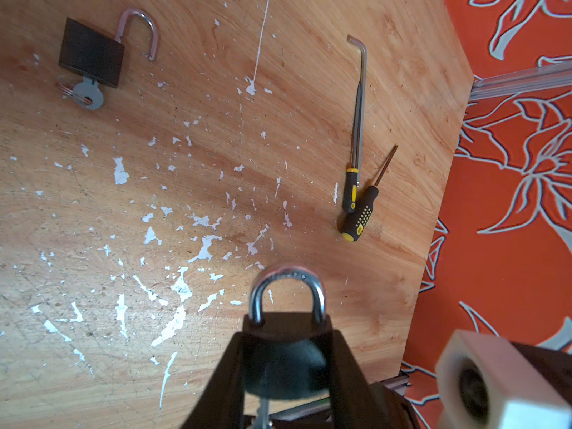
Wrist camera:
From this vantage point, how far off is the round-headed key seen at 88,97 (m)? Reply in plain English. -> The camera is separated from the round-headed key seen at 88,97 by 0.165 m.
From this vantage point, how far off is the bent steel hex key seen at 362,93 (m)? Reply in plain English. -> The camera is separated from the bent steel hex key seen at 362,93 by 0.342 m.
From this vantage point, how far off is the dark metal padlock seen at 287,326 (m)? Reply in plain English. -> The camera is separated from the dark metal padlock seen at 287,326 by 0.088 m.
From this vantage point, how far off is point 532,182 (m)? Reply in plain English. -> The camera is separated from point 532,182 by 0.535 m.
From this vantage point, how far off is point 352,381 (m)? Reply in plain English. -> The camera is separated from point 352,381 by 0.070 m.
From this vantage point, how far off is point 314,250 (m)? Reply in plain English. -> The camera is separated from point 314,250 by 0.337 m.
